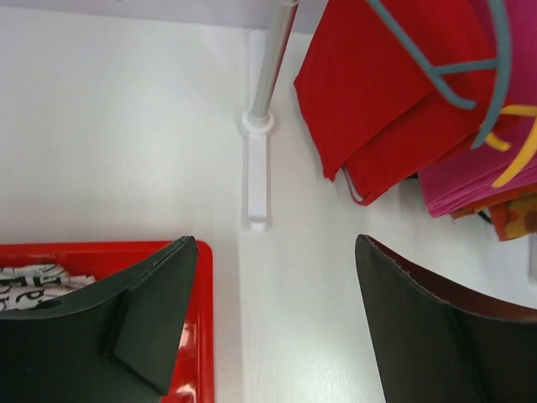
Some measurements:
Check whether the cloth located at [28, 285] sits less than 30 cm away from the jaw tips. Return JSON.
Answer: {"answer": false}
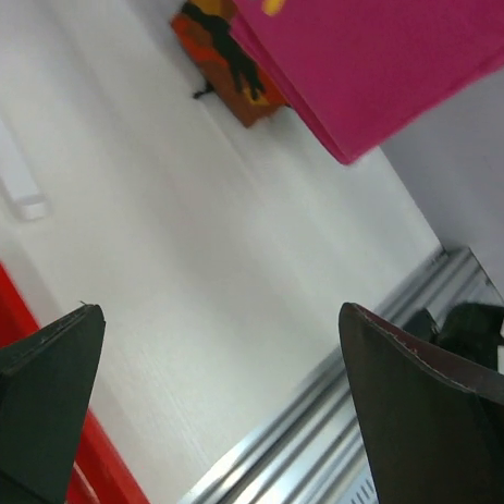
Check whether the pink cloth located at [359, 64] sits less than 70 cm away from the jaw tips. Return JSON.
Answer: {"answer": true}
